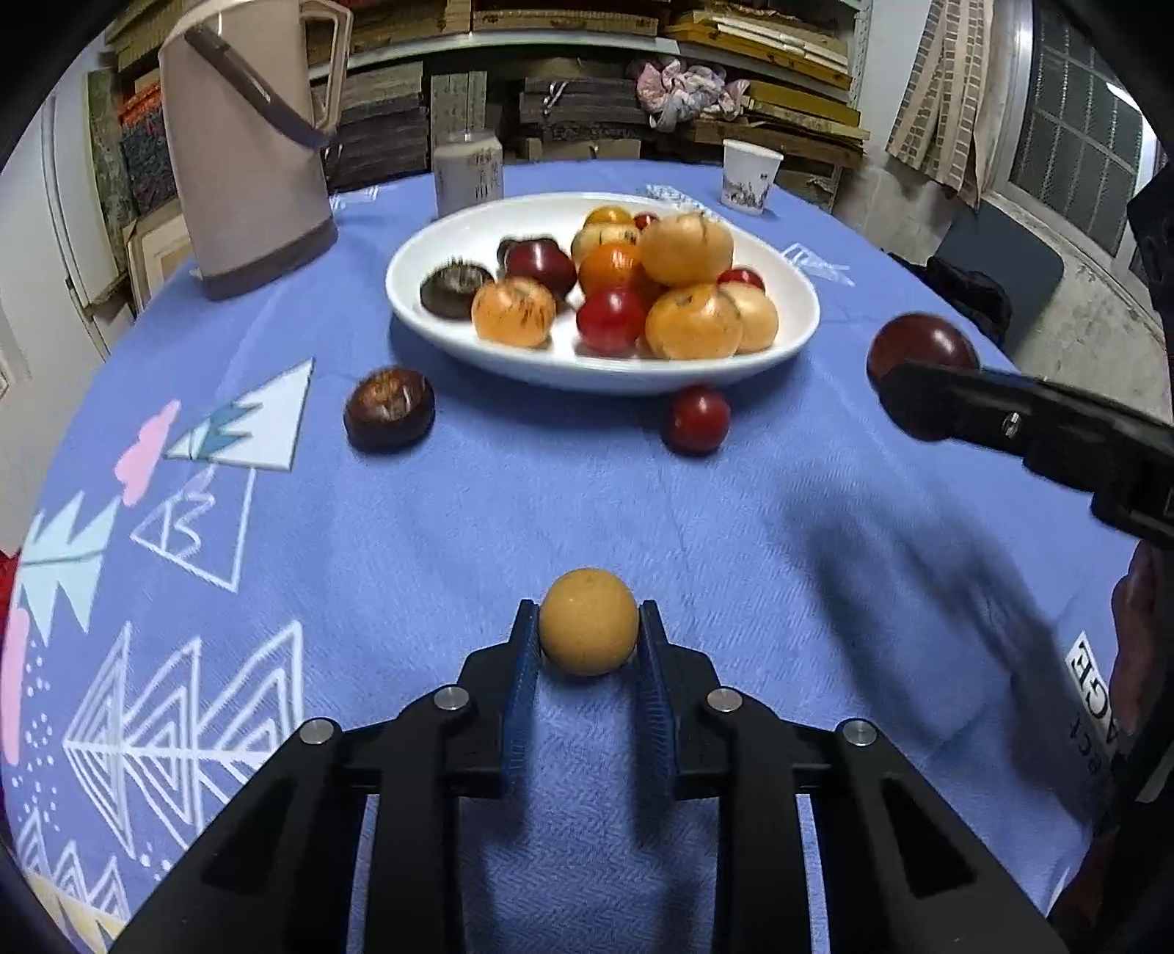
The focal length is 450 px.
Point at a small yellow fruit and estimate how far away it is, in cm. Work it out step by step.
Location: (588, 621)
Opposite edges: (588, 568), (588, 676)
Apparent span = 676 - 568 = 108 px
Real span ≈ 2.8 cm
Distance = focal length * real span / apparent span = 450 * 2.8 / 108 = 11.7 cm
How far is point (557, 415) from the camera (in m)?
0.199
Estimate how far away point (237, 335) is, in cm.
24.8
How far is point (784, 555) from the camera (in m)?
0.160
